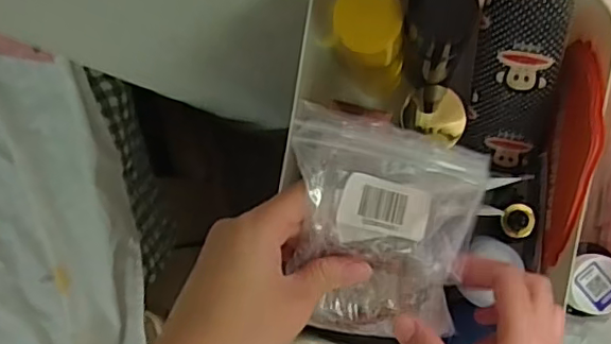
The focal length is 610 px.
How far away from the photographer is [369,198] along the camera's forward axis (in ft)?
1.104

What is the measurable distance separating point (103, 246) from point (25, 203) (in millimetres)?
108

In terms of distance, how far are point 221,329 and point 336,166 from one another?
0.104 metres

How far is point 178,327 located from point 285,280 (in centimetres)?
5.7

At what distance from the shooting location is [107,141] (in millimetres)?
693

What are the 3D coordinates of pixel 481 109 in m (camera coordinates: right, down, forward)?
(0.130, -0.045, 0.445)

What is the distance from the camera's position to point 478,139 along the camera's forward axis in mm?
461

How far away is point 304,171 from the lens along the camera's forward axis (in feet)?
1.063

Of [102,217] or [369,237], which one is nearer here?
[369,237]

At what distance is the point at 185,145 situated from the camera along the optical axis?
1.011 metres

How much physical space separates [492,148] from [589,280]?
4.82 inches

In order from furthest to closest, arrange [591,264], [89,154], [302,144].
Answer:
1. [89,154]
2. [591,264]
3. [302,144]

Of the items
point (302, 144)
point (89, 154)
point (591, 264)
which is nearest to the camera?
point (302, 144)

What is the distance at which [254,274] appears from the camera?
11.98 inches

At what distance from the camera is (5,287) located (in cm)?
69.7

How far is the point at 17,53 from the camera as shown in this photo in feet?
2.321

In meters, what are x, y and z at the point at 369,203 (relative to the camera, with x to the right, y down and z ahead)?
(0.037, 0.018, 0.336)

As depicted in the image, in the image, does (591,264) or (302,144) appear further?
(591,264)

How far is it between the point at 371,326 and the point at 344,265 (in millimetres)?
47

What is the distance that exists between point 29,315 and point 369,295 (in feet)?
1.580

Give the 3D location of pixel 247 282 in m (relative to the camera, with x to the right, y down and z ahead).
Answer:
(-0.027, 0.055, 0.302)

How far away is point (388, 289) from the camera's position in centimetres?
34.6

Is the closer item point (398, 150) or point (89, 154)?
point (398, 150)
